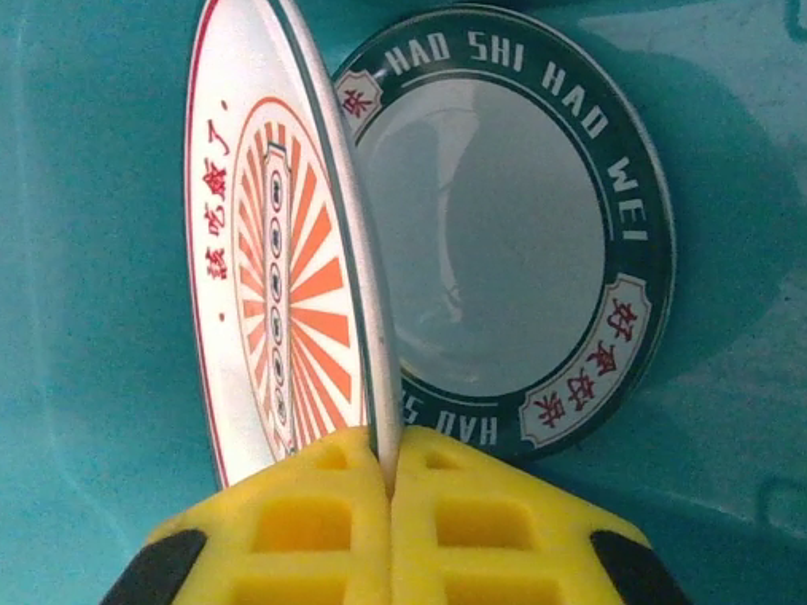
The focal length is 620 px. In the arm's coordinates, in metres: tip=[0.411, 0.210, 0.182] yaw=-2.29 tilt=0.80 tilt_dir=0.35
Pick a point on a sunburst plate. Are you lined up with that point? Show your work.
Sunburst plate: at (279, 282)
Spot straight below the gripper: (710, 296)
Gap right in the picture ≈ -0.071 m
Gap up in the picture ≈ 0.014 m
Picture right, in the arm's axes = (cos(yaw), sin(yaw)) = (cos(-2.29), sin(-2.29)) = (-0.659, -0.752)
Picture up, in the arm's axes = (-sin(yaw), cos(yaw)) = (0.752, -0.659)
Move = gap right × picture right + gap up × picture up = -0.071 × (-0.659, -0.752) + 0.014 × (0.752, -0.659) = (0.057, 0.044) m
Goal = tip + move = (0.411, 0.210) + (0.057, 0.044) = (0.468, 0.254) m
Length of the move = √(0.057² + 0.044²) = 0.072 m
Lined up (within 0.02 m)? 0.072 ≥ 0.02, so no
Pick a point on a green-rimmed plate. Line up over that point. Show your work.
Green-rimmed plate: at (516, 249)
Spot straight below the gripper: (710, 296)
Gap right in the picture ≈ -0.069 m
Gap up in the picture ≈ 0.011 m
Picture right, in the arm's axes = (cos(yaw), sin(yaw)) = (cos(-2.29), sin(-2.29)) = (-0.659, -0.752)
Picture up, in the arm's axes = (-sin(yaw), cos(yaw)) = (0.752, -0.659)
Move = gap right × picture right + gap up × picture up = -0.069 × (-0.659, -0.752) + 0.011 × (0.752, -0.659) = (0.054, 0.045) m
Goal = tip + move = (0.411, 0.210) + (0.054, 0.045) = (0.465, 0.255) m
Length of the move = √(0.054² + 0.045²) = 0.070 m
Lined up already (within 0.02 m)? 0.070 ≥ 0.02, so no
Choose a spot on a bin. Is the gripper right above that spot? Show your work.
Bin: at (72, 42)
Spot straight below the gripper: (710, 296)
Gap right in the picture ≈ -0.204 m
Gap up in the picture ≈ 0.092 m
Picture right, in the arm's axes = (cos(yaw), sin(yaw)) = (cos(-2.29), sin(-2.29)) = (-0.659, -0.752)
Picture up, in the arm's axes = (-sin(yaw), cos(yaw)) = (0.752, -0.659)
Move = gap right × picture right + gap up × picture up = -0.204 × (-0.659, -0.752) + 0.092 × (0.752, -0.659) = (0.204, 0.093) m
Goal = tip + move = (0.411, 0.210) + (0.204, 0.093) = (0.615, 0.303) m
Length of the move = √(0.204² + 0.093²) = 0.224 m
Lined up (within 0.02 m)? 0.224 ≥ 0.02, so no
